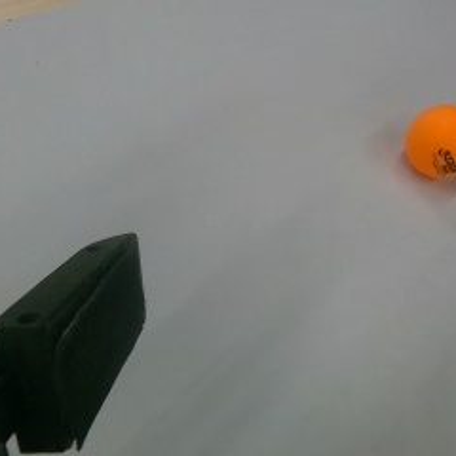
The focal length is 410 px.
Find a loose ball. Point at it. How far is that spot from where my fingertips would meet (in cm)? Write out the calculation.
Where the fingertips would meet: pixel (307, 255), depth ≈ 11.4 cm
Loose ball: pixel (443, 141), depth ≈ 21.4 cm
Forward = object depth - fingertip depth = 21.4 - 11.4 = 10.0 cm
Right of the fingertips ≈ 8.0 cm
Down from the fingertips ≈ -5.3 cm
Straight-line distance = √(forward² + right² + down²) = √(10.0² + 8.0² + (-5.3)²) = 13.9 cm
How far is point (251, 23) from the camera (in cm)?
30.0
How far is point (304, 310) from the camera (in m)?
0.186
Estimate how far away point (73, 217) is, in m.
0.193
